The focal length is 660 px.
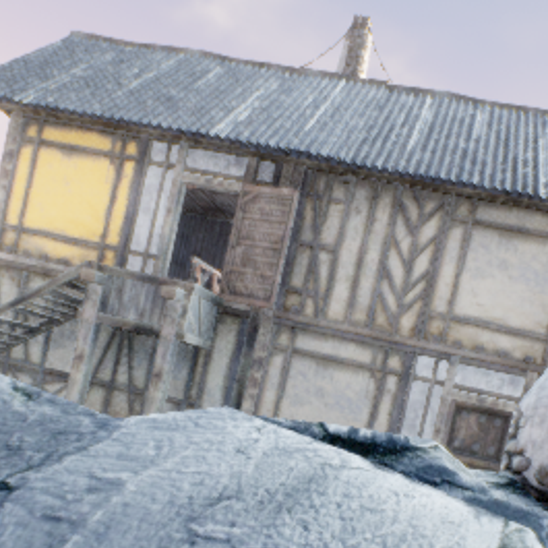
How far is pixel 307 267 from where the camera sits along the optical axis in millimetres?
12616

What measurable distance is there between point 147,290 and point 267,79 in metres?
6.94

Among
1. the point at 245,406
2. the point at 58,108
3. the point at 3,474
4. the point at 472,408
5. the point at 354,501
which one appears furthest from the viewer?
the point at 58,108

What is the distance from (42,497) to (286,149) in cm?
1044

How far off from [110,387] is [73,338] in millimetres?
1251

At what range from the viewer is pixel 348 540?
2640 millimetres

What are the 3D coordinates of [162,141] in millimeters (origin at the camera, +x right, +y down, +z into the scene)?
(-2094, -2382, 13632)

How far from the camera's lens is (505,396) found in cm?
1139

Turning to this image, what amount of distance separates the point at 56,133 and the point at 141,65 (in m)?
2.98

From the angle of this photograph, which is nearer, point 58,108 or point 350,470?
point 350,470

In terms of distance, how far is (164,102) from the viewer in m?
14.2

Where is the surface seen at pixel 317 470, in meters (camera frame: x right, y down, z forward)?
(0.20, 0.92, 2.96)

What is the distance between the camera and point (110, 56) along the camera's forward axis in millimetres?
16605

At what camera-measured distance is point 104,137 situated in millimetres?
13945

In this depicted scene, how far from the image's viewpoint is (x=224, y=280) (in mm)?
12728

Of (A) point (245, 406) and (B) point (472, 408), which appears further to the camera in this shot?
(A) point (245, 406)

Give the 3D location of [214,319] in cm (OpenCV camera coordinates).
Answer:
(-108, 92, 1239)

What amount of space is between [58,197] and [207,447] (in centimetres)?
1177

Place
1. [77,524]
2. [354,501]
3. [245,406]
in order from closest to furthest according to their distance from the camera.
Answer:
[77,524], [354,501], [245,406]

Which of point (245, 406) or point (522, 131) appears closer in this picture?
point (245, 406)

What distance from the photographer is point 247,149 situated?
1277 centimetres

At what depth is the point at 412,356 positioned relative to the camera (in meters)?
11.9

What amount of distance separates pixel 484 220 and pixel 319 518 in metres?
10.3
